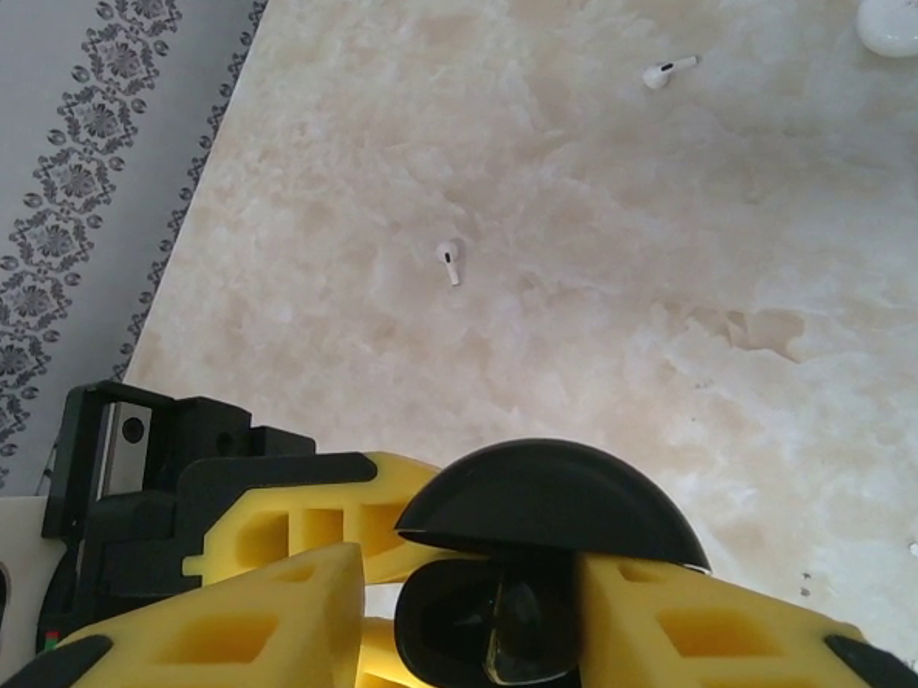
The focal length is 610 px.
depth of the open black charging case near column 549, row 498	8.8cm
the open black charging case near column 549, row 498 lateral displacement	right: 1.2cm
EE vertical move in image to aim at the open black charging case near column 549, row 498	up
